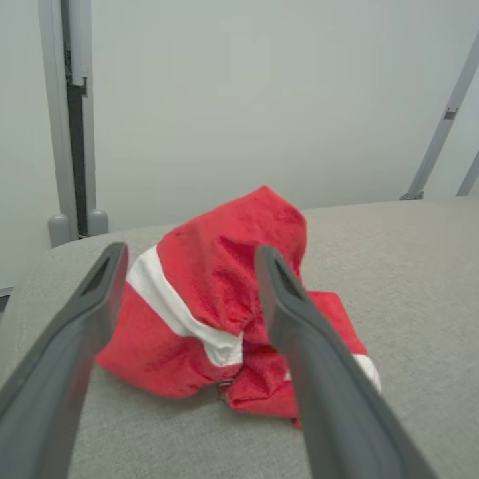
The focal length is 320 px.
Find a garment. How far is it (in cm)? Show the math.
Position in the image: (189, 343)
Opposite edges: (197, 389), (222, 205)
Apparent size = √((222 − 197)² + (389 − 205)²) = 186 px
Real size ≈ 10.9 cm
Depth = focal length × real size / apparent size = 320 × 10.9 / 186 = 18.8 cm
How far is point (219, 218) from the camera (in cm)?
18.4
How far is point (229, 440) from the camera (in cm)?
19.4
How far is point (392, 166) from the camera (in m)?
1.03
